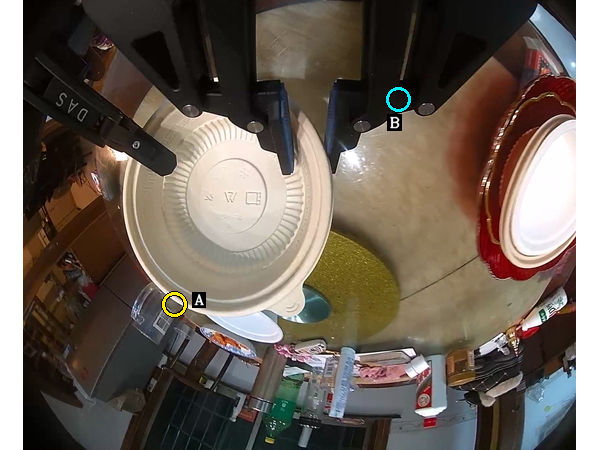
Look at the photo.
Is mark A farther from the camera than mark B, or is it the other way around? Mark A.
